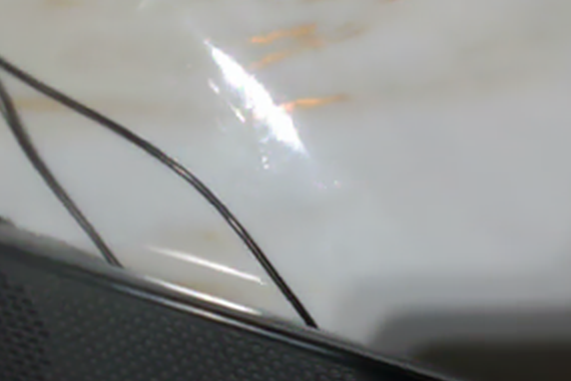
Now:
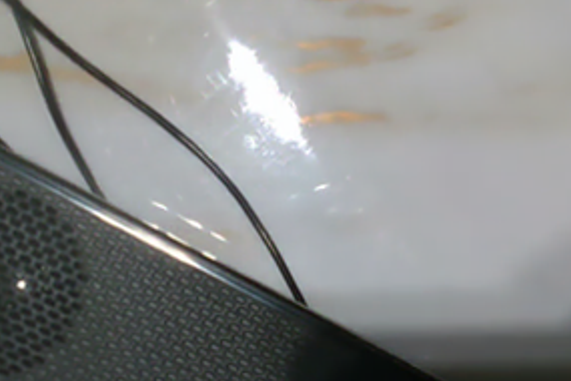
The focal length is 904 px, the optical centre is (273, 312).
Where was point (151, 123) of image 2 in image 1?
[122, 138]
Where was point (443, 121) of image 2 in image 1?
[406, 90]
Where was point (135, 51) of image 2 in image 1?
[95, 71]
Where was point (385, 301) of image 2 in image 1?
[376, 276]
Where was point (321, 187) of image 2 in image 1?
[296, 174]
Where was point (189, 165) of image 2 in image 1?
[164, 173]
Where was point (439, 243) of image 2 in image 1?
[420, 211]
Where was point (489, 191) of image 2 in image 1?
[462, 152]
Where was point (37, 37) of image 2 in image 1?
out of view
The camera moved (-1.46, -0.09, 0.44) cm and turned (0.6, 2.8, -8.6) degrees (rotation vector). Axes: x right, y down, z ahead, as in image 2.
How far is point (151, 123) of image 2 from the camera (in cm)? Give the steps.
Same point in image 1: (122, 138)
Lens distortion: small
Corrected for the turn = (122, 138) rotated by (-0.6, -2.8, 8.6) degrees = (104, 122)
Parallax in x = 104 - 151 = -47 px
Pixels from centre = 104 - 273 = -169 px
Depth = (focal length × move right - pixels from centre × move ahead) / parallax = (904 × (-1.46) - (-169) × 0.44) / (-47) = (-1319.84 - (-74.36)) / (-47) = -1245.48 / (-47) = 26.5 cm
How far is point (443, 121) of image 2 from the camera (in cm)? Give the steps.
Same point in image 1: (406, 90)
Lens distortion: small
Corrected for the turn = (406, 90) rotated by (-0.6, -2.8, 8.6) degrees = (392, 120)
Parallax in x = 392 - 443 = -51 px
Pixels from centre = 392 - 273 = 119 px
Depth = (focal length × move right - pixels from centre × move ahead) / parallax = (904 × (-1.46) - 119 × 0.44) / (-51) = (-1319.84 - 52.36) / (-51) = -1372.2 / (-51) = 26.9 cm
